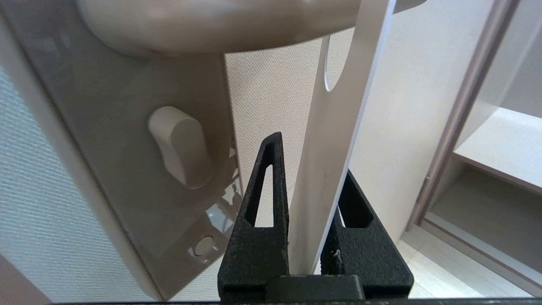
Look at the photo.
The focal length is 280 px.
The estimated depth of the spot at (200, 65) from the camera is 14.0 cm.
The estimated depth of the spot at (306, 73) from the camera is 26.0 cm.
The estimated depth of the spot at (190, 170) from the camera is 14.0 cm.
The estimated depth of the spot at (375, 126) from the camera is 46.3 cm.
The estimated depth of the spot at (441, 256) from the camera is 99.5 cm.
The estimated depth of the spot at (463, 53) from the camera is 64.4 cm.
